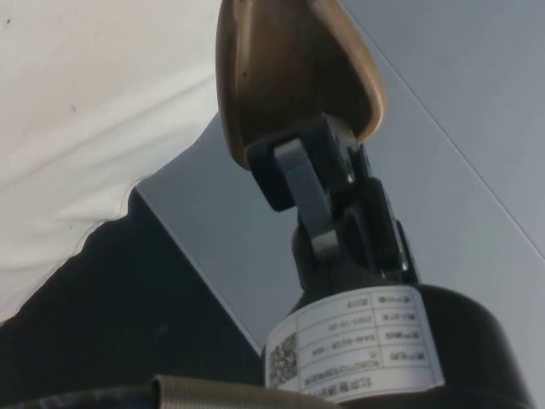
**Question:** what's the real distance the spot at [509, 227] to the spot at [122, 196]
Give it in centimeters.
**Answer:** 79.8 cm

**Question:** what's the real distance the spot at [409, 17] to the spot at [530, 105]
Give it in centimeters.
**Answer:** 29.8 cm

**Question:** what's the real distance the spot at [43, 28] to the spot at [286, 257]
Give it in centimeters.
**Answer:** 105.5 cm

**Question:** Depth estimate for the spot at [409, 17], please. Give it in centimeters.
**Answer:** 107.1 cm

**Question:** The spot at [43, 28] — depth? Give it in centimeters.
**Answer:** 34.3 cm

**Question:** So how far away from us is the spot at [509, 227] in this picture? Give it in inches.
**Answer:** 43.3 in

